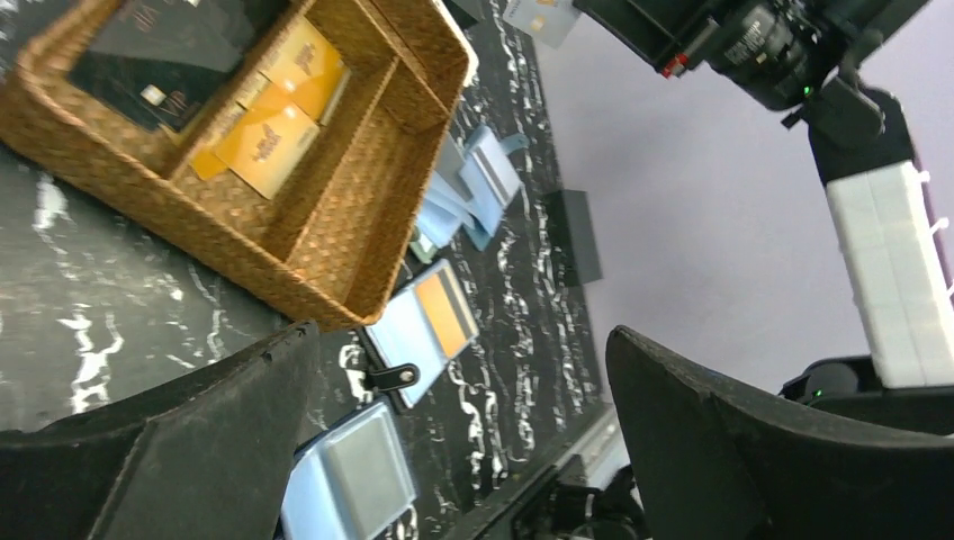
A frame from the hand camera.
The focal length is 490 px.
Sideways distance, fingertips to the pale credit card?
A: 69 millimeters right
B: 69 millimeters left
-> A
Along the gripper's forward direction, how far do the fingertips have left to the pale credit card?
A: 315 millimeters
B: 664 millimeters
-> A
